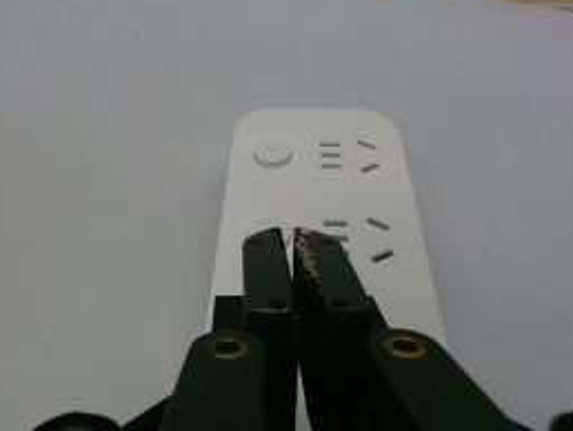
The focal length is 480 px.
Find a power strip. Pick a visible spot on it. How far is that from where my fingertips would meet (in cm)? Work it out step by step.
Where the fingertips would meet: at (279, 263), depth ≈ 11.2 cm
Power strip: at (318, 172), depth ≈ 17.7 cm
Forward = object depth − fingertip depth = 17.7 − 11.2 = 6.5 cm
Right of the fingertips ≈ 1.9 cm
Down from the fingertips ≈ -2.9 cm
Distance = √(forward² + right² + down²) = √(6.5² + 1.9² + (-2.9)²) = 7.4 cm
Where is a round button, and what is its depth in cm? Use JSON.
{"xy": [272, 152], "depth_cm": 18.3}
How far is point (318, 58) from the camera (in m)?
0.288
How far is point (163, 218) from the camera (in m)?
0.207
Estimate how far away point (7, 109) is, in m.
0.265
